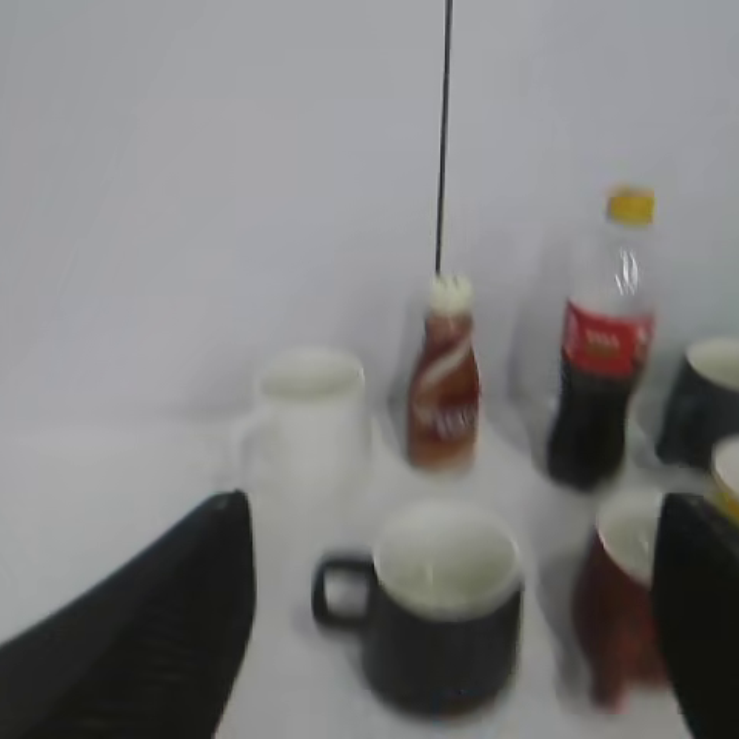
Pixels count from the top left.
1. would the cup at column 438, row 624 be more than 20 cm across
no
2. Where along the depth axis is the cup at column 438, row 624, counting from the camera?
37.4 cm
